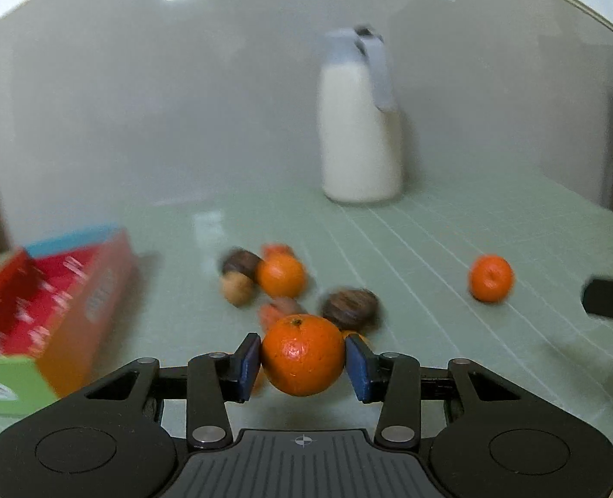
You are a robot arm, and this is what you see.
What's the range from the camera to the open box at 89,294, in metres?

approximately 0.22 metres

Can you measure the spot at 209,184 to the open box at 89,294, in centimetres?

approximately 37 centimetres

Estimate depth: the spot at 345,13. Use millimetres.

approximately 457 millimetres

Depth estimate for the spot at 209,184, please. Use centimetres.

approximately 55 centimetres

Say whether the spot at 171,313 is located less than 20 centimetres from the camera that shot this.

no

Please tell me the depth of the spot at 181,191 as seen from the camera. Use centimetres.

approximately 55 centimetres

